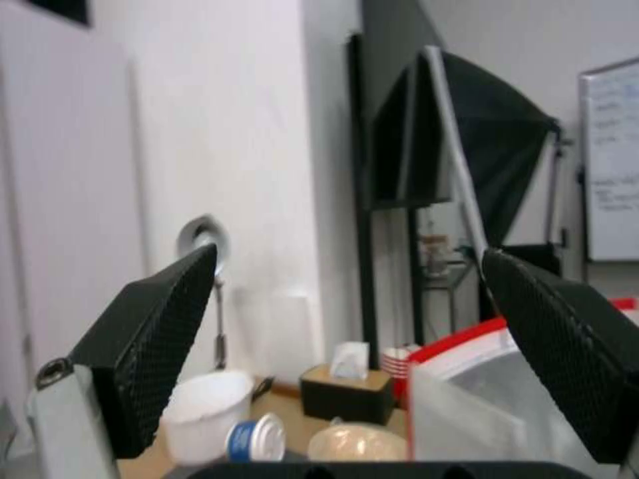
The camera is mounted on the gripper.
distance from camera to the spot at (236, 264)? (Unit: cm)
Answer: 110.1 centimetres
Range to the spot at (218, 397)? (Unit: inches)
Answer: 33.8 inches
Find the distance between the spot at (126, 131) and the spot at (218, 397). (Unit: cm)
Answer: 96.8 centimetres
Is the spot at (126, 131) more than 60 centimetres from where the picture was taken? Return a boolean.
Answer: true
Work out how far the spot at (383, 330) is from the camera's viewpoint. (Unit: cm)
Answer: 116.8 centimetres
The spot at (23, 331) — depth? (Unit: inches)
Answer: 41.5 inches
